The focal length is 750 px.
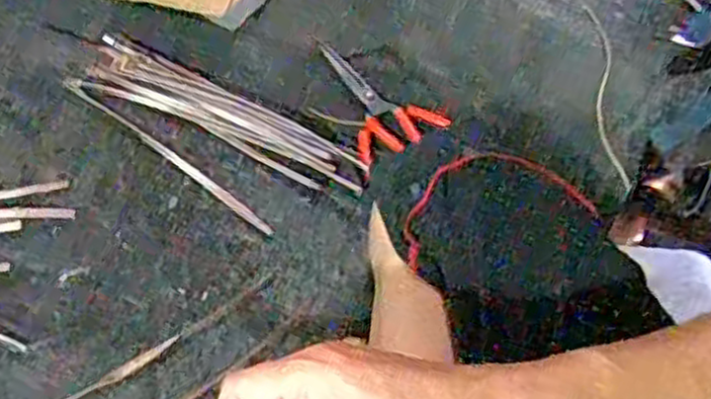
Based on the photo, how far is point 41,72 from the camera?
0.677 metres

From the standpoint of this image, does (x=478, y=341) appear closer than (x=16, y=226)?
Yes

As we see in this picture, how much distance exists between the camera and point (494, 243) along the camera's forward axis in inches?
20.53

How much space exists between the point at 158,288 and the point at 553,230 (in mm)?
310

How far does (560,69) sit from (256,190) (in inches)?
13.09

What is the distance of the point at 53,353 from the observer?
57.2cm

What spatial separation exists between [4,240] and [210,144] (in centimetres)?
18.6

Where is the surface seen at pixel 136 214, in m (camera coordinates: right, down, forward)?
(-0.185, 0.013, 0.628)

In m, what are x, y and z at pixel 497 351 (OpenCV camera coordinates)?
(0.091, 0.098, 0.490)

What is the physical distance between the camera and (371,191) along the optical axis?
2.137 feet

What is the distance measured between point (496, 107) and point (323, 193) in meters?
0.201

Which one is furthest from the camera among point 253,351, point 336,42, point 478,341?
point 336,42

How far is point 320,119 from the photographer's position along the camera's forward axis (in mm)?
710

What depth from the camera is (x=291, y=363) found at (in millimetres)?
348

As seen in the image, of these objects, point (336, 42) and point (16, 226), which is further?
point (336, 42)

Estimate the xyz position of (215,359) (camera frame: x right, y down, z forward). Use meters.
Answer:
(-0.110, 0.124, 0.583)

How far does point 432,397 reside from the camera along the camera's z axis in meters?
0.341

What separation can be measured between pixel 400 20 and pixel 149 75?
26.0 cm

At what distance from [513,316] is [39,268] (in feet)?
1.222

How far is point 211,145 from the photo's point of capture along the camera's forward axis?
66.2 cm

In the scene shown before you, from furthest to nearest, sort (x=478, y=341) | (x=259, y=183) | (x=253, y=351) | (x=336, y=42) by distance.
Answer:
(x=336, y=42) → (x=259, y=183) → (x=253, y=351) → (x=478, y=341)

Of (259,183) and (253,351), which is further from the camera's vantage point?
(259,183)

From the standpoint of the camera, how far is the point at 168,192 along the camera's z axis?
2.093ft
